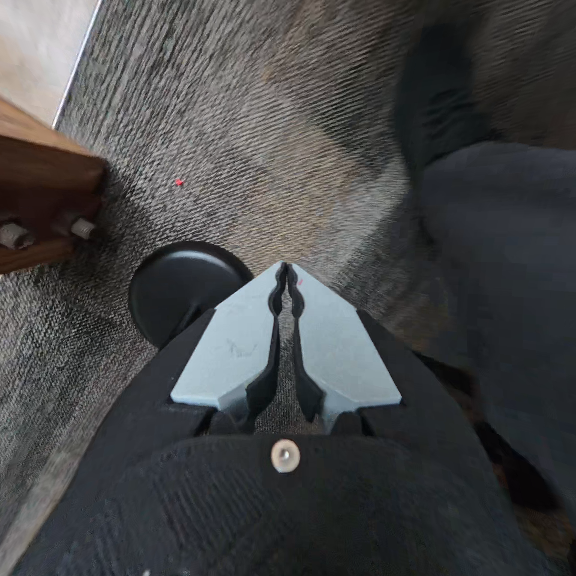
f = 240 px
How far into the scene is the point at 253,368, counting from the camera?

2.9 inches

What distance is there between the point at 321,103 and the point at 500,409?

18.0 inches

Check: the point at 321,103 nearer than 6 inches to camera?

no

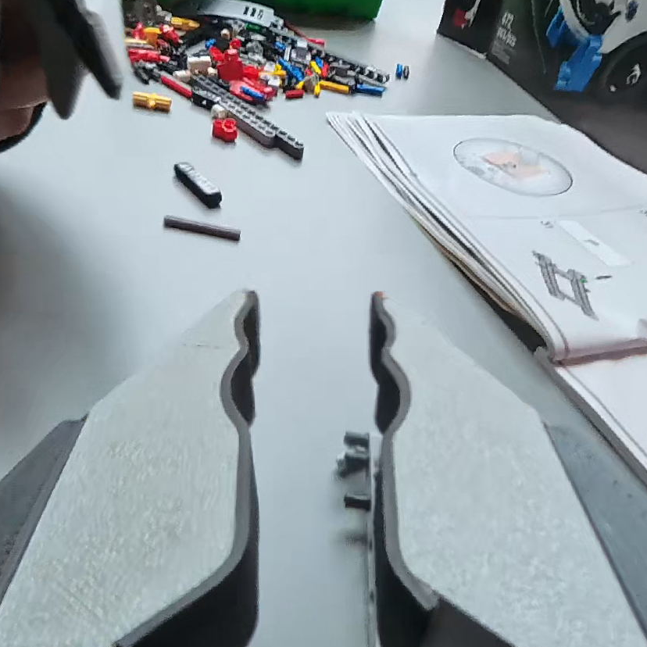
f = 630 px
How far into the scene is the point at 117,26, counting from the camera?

8.5 inches

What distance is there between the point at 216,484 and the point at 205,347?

1.4 inches

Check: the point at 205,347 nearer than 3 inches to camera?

no

